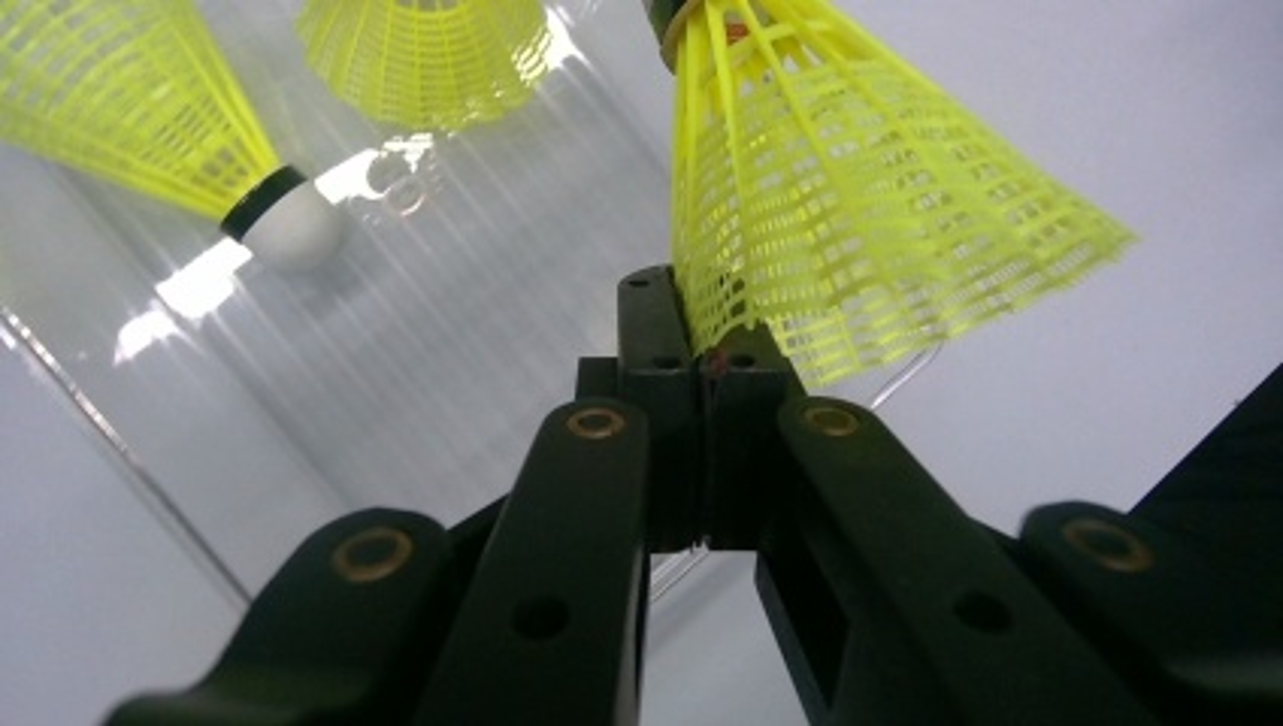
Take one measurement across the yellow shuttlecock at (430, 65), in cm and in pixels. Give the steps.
Physical size: about 6.9 cm
Opposite edges: (313, 65), (546, 65)
Apparent size = 546 - 313 = 233 px
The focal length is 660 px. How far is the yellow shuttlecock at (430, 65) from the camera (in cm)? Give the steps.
Depth = focal length * physical size / apparent size = 660 * 6.9 / 233 = 19.5 cm
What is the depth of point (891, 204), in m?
0.086
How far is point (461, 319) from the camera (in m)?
0.209
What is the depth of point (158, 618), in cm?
19.2
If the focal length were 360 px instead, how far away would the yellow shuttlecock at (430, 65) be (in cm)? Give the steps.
Depth = focal length * physical size / apparent size = 360 * 6.9 / 233 = 10.7 cm
